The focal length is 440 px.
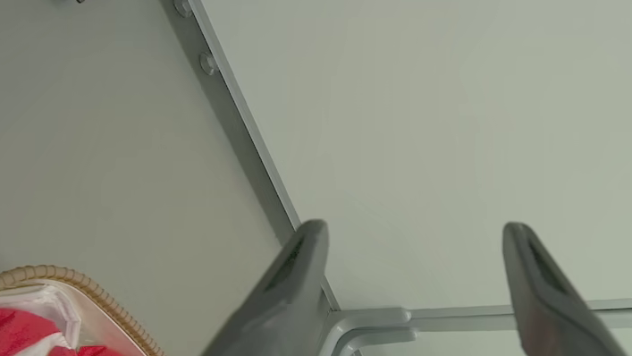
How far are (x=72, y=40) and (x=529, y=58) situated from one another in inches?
22.63

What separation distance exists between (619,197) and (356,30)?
48.1 cm

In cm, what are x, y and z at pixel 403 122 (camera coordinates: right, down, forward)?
(13.8, -8.8, 67.6)

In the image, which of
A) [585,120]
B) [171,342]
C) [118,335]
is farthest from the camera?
[171,342]

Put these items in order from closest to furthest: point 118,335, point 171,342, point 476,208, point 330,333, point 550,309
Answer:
point 550,309
point 118,335
point 171,342
point 476,208
point 330,333

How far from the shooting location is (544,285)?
7.6 centimetres

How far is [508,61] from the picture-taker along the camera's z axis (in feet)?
1.884

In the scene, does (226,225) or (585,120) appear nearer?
(585,120)

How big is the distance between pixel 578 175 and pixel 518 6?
0.277 m

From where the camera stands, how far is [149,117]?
0.678 metres

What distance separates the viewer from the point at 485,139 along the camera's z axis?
2.114ft

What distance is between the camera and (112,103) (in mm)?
625

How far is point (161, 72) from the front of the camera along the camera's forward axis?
27.94 inches

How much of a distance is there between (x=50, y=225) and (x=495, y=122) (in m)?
0.580

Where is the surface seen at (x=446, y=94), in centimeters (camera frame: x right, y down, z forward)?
(19.3, -12.5, 63.0)

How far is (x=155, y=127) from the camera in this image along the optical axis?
683mm

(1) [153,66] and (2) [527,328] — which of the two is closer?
(2) [527,328]

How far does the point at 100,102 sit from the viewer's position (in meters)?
0.609

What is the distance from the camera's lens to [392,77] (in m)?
0.645

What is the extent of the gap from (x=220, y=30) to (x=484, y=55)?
38.8 centimetres

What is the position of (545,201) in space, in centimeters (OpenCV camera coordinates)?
(37.9, 3.7, 66.6)

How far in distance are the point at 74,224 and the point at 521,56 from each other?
0.594 m

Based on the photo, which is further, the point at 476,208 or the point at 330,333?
the point at 330,333
